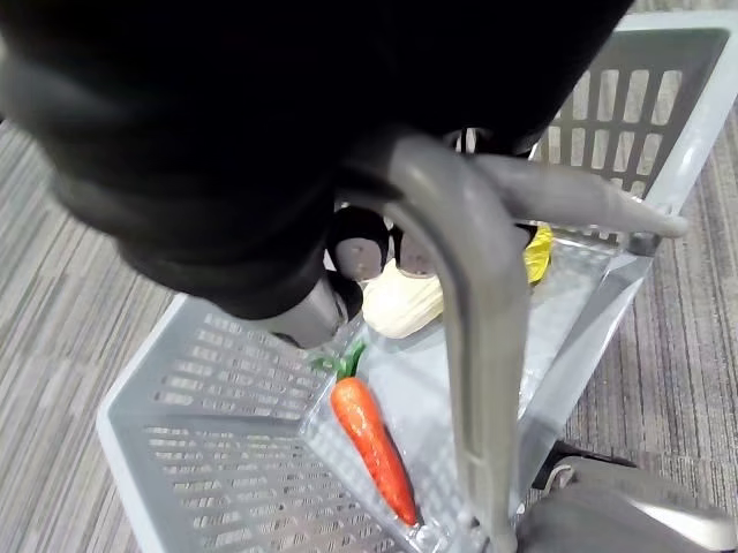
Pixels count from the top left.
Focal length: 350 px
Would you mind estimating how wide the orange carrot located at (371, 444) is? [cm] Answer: Something like 3.5 centimetres.
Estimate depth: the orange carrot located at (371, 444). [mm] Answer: 352 millimetres.
